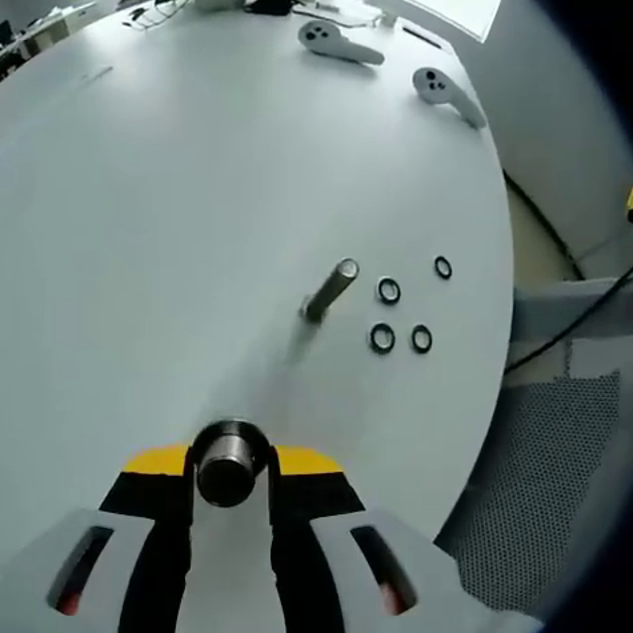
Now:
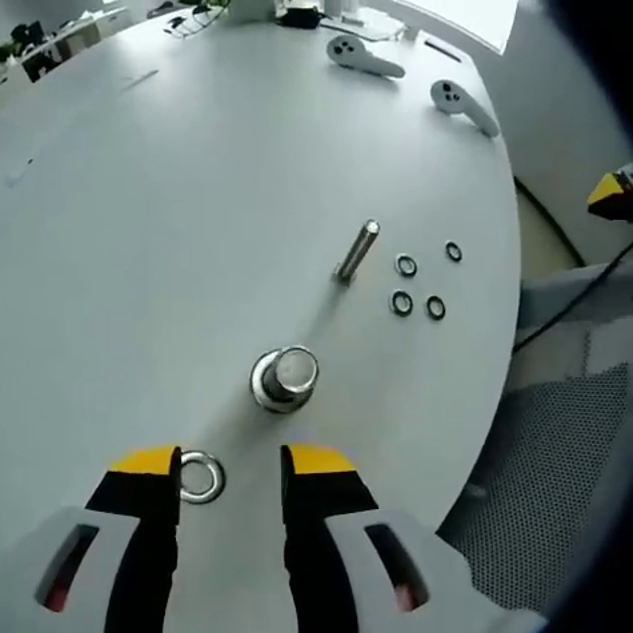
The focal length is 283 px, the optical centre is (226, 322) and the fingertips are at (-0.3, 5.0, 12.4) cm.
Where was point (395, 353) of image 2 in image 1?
[375, 389]
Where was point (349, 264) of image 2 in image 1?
[320, 304]
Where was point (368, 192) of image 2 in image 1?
[344, 201]
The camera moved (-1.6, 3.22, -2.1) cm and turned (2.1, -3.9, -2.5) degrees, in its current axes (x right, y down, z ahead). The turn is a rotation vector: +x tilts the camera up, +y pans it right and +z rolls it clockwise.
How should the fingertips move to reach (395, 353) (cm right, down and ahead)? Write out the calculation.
In image 1: (375, 389)
Lens distortion: too large to triangulate
Depth by eye ≈ 16.5 cm
Right of the camera ≈ 11.3 cm
Down from the camera ≈ 2.1 cm
Offset = (right, down, depth) − fingertips = (11.3, 2.1, 16.5) − (-0.3, 5.0, 12.4) = (11.6, -2.9, 4.1) cm
Would the fingertips close on that exact spot? no
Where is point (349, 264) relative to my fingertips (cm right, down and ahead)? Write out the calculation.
In image 1: (320, 304)
Lens distortion: small
Without the rotation = (320, 304) rotated by (-2.1, 3.9, 2.5) degrees = (342, 319)
Disparity in y = 319 − 264 = 55 px
Pixels from centre = 319 − 322 = -3 px
Depth = (focal length × move down − pixels from centre × move ahead) / disparity = (283 × 3.22 − (-3) × (-2.1)) / 55 = (911.26 − 6.3) / 55 = 904.96 / 55 = 16.5 cm
Right of the camera ≈ 7.8 cm
Down from the camera ≈ -3.7 cm
Offset = (right, down, depth) − fingertips = (7.8, -3.7, 16.5) − (-0.3, 5.0, 12.4) = (8.1, -8.7, 4.1) cm
Would the fingertips close on that exact spot? no
